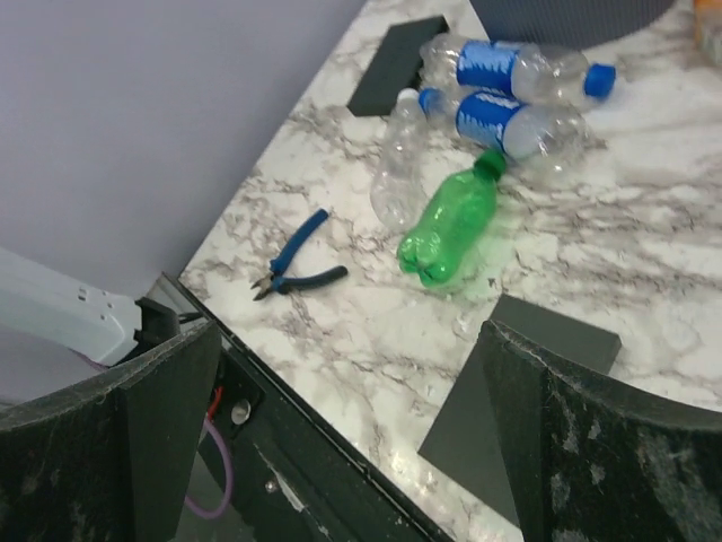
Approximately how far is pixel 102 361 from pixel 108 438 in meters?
0.438

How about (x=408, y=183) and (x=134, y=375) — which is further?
(x=408, y=183)

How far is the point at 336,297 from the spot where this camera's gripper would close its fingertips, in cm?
38.8

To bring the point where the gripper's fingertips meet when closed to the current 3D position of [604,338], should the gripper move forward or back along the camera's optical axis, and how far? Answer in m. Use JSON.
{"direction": "forward", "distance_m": 0.182}

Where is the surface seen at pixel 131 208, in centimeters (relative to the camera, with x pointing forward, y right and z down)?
(72.1, -38.3, -10.8)

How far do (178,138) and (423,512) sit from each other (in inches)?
26.15

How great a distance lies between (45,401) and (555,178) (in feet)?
1.485

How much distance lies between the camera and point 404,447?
1.337 ft

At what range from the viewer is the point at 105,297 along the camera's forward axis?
46.1cm

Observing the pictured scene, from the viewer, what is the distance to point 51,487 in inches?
2.79

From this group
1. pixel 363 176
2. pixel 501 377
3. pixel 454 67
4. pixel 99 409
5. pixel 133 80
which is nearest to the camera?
pixel 99 409

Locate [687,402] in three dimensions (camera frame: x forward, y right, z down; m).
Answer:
(0.307, 0.227, 0.090)

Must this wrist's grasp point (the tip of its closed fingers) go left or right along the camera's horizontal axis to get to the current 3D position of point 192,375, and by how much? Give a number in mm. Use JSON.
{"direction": "left", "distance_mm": 44}

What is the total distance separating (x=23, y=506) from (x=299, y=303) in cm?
50.4

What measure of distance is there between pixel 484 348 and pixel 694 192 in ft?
1.100

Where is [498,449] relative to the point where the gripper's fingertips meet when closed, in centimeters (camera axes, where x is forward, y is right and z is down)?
(19.2, 10.9, 11.7)

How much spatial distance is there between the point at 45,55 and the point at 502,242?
25.21 inches

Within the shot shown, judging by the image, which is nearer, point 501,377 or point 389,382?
point 501,377

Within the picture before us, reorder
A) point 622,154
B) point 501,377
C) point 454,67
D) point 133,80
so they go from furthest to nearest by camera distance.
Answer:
point 133,80
point 454,67
point 622,154
point 501,377

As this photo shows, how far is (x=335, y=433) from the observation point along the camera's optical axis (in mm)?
455

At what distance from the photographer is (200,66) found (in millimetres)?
714

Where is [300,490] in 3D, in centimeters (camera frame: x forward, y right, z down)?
(44.6, -6.5, 22.0)

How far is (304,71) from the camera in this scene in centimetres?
83.3

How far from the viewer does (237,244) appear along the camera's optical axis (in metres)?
0.705

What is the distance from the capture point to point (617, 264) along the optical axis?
37.2 centimetres

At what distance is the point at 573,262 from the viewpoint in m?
0.394

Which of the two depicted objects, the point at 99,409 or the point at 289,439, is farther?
the point at 289,439
